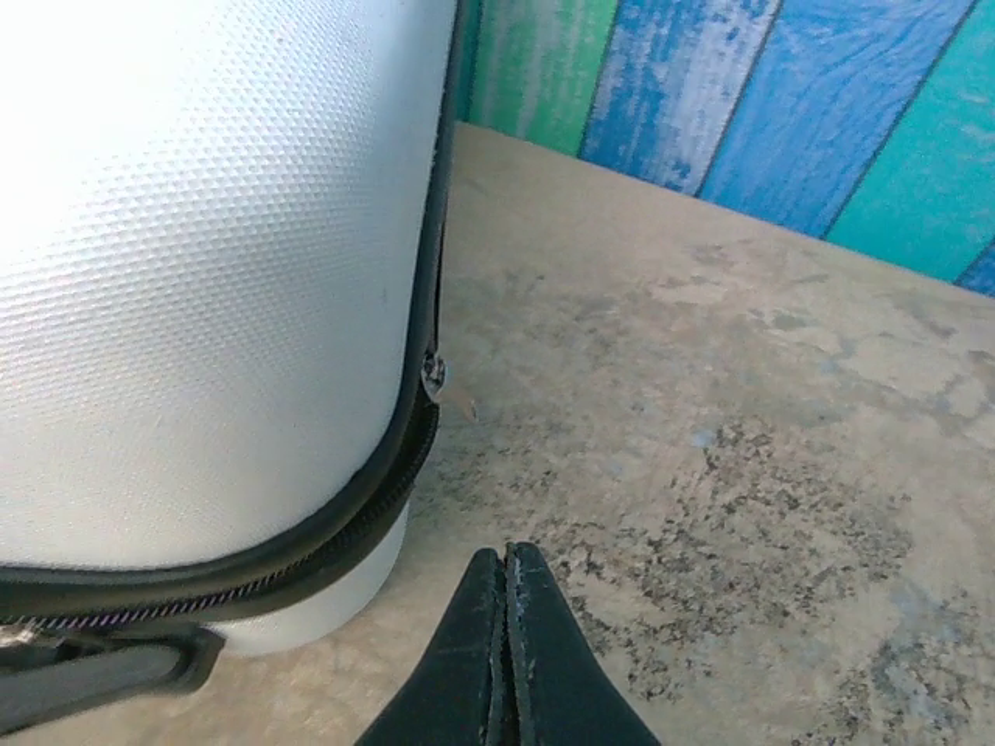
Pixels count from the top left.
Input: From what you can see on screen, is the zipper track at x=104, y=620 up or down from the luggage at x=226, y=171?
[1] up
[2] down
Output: [2] down
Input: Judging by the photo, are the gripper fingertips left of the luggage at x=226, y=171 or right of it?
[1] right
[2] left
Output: [1] right
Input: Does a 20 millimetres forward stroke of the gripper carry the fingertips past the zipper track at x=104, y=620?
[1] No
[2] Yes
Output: [2] Yes
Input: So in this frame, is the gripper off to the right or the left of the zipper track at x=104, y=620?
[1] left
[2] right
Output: [2] right
